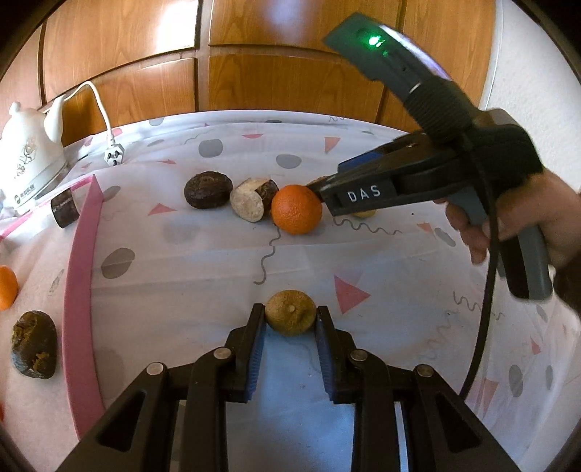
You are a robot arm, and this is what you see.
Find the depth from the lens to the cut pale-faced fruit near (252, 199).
About 16.0 centimetres.
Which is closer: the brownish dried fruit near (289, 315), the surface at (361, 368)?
The surface at (361, 368) is the nearer one.
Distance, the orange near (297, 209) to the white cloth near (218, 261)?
Roughly 6.5 centimetres in a straight line.
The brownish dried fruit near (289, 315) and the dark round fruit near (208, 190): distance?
Close to 12.4 centimetres.
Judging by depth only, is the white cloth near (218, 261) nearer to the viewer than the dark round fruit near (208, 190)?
Yes
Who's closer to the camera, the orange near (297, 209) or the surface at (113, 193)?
Going with the orange near (297, 209).
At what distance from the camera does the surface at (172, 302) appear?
11.6 centimetres or so.
